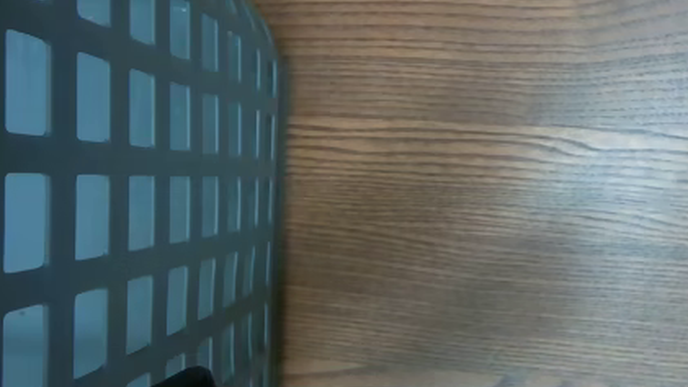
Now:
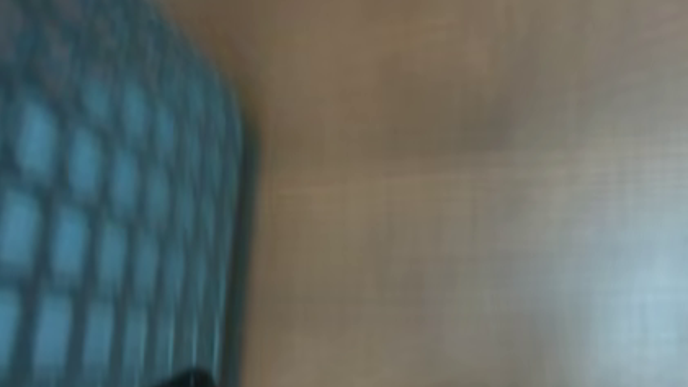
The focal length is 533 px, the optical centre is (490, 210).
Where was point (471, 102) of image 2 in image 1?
[541, 87]
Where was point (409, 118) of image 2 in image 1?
[469, 96]
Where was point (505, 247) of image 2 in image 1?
[563, 256]
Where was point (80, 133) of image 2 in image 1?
[133, 184]
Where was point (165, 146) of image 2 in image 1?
[210, 152]
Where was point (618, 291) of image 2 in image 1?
[670, 314]
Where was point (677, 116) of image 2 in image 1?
out of view
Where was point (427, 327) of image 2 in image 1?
[475, 326]
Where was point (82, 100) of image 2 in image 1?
[131, 143]
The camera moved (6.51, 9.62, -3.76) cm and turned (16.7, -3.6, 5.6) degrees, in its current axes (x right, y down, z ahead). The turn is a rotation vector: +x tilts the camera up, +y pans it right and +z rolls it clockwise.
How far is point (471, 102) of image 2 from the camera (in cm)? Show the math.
Same point in image 1: (541, 87)
Lens distortion: small
Corrected for the turn = (541, 87) rotated by (-16.7, 3.6, -5.6) degrees = (569, 238)
Disparity in y = 238 - 102 = 136 px
Pixels from centre = 238 - 210 = 28 px
Depth = (focal length * move down - pixels from centre * move ahead) / disparity = (533 * 9.62 - 28 * (-3.76)) / 136 = (5127.46 - (-105.28)) / 136 = 5232.74 / 136 = 38.5 cm
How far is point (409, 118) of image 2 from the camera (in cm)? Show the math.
Same point in image 1: (469, 96)
Lens distortion: small
Corrected for the turn = (469, 96) rotated by (-16.7, 3.6, -5.6) degrees = (500, 254)
Disparity in y = 254 - 118 = 136 px
Pixels from centre = 254 - 210 = 44 px
Depth = (focal length * move down - pixels from centre * move ahead) / disparity = (533 * 9.62 - 44 * (-3.76)) / 136 = (5127.46 - (-165.44)) / 136 = 5292.9 / 136 = 38.9 cm
